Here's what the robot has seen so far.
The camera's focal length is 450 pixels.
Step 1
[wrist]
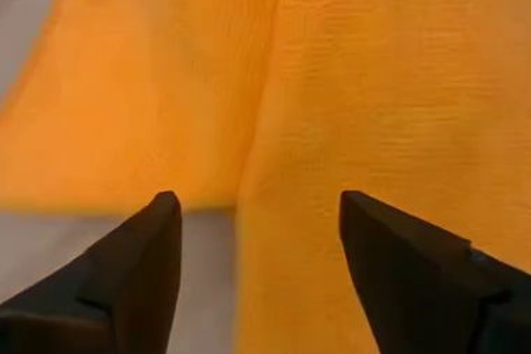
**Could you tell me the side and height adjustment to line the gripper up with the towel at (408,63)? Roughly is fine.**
Right by 0.04 m, then up by 0.03 m

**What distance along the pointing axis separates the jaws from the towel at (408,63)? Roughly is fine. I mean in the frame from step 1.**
0.03 m

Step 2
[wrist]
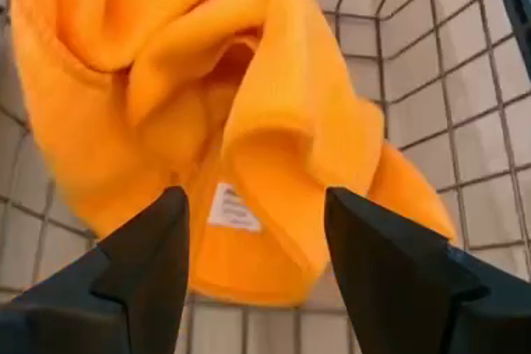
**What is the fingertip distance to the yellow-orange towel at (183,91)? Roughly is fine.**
0.10 m

